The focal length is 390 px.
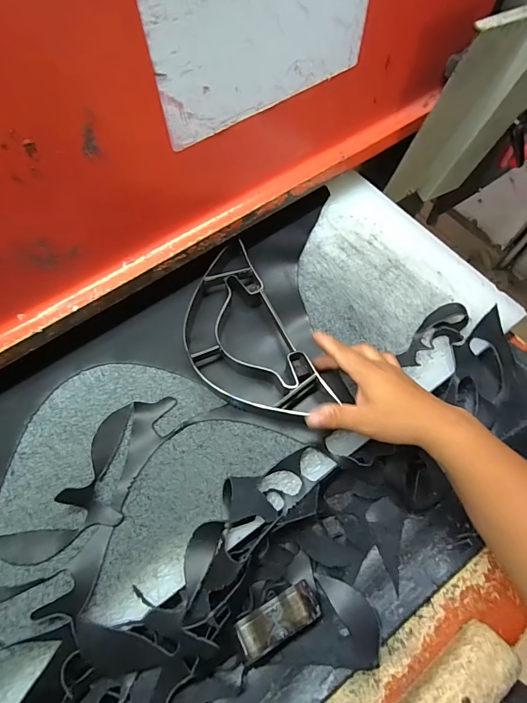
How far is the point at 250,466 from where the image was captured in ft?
1.369

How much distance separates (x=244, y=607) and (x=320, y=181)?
1.673 feet

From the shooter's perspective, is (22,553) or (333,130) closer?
(22,553)

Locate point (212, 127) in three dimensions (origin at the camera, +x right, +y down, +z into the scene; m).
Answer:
(-0.051, -0.224, 0.390)

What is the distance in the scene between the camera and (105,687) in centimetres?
34.0

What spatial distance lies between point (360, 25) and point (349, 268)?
0.262 meters

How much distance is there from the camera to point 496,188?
5.153 feet

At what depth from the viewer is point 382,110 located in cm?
52.8

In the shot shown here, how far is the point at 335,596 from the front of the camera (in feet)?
1.261

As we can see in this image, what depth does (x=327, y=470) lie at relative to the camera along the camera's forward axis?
1.355 feet

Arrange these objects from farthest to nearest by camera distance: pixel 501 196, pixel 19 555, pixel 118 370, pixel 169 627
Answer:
pixel 501 196, pixel 118 370, pixel 19 555, pixel 169 627

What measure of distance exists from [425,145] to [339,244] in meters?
0.185

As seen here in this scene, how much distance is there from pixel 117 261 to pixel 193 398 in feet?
0.584

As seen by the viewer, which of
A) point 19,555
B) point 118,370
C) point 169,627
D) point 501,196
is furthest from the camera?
point 501,196

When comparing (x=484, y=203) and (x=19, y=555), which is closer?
(x=19, y=555)

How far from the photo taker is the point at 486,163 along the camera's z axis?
0.767 metres

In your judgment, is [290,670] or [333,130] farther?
[333,130]

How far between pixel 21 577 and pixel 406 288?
0.536 metres

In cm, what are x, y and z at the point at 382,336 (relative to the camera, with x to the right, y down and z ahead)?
(14.8, -1.8, 48.7)

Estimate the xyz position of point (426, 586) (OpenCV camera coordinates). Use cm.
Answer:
(15.7, 22.6, 37.6)

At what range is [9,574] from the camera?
1.207ft

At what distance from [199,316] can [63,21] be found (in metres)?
0.301

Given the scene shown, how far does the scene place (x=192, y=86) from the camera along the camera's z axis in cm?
34.7
